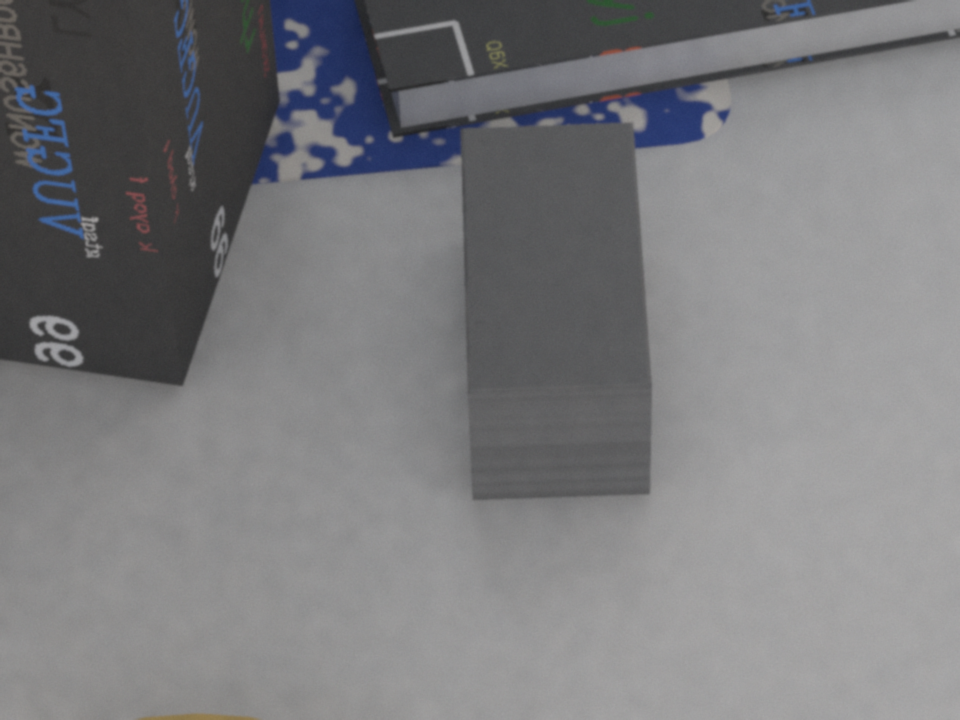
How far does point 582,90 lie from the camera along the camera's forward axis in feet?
2.277

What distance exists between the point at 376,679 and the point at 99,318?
0.286 ft

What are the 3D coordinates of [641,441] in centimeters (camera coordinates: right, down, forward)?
(2.9, 1.4, 62.0)

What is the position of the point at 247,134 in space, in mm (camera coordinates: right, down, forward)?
(-45, -43, 672)

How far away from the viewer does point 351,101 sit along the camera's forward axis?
0.697m

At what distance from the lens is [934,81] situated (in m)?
0.698

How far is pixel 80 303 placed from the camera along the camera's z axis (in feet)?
2.090

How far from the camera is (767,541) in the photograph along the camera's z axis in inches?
24.61

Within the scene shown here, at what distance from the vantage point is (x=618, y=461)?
2.048ft

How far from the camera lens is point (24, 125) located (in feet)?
1.977

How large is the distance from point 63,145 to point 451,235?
9.7 cm

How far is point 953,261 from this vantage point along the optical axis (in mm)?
667

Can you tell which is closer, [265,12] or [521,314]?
[521,314]

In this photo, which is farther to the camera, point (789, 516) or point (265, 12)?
point (265, 12)

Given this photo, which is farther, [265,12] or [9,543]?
[265,12]

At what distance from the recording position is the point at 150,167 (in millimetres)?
604

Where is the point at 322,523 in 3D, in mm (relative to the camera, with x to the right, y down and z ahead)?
(-28, 29, 630)

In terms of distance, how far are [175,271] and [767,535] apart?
11.7 cm

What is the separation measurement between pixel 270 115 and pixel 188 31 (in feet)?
0.246

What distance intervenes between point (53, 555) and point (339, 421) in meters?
0.059

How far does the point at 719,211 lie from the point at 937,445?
6.9 centimetres
